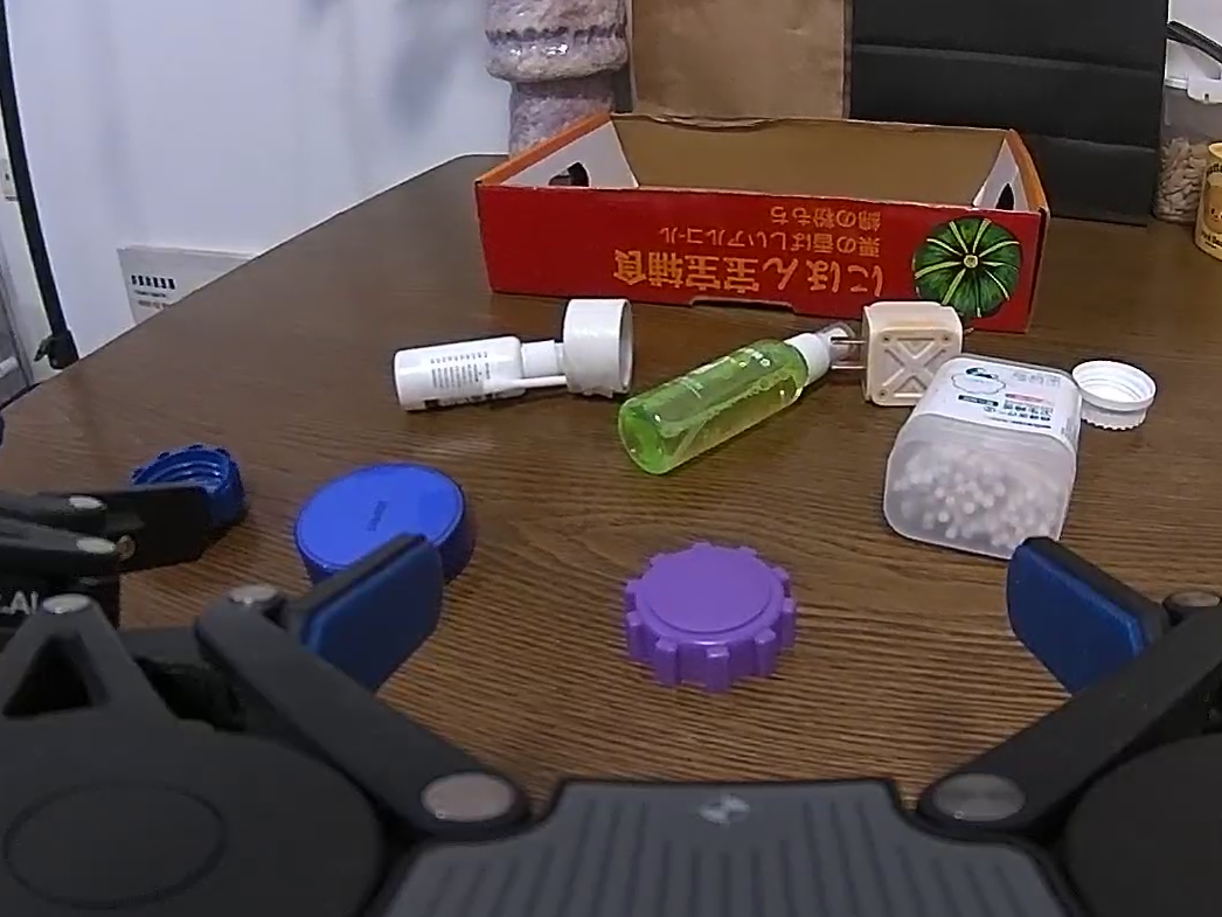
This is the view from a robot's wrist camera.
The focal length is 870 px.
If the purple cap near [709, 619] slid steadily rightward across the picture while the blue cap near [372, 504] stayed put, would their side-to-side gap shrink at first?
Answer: no
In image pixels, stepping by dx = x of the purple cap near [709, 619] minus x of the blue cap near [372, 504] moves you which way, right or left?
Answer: right
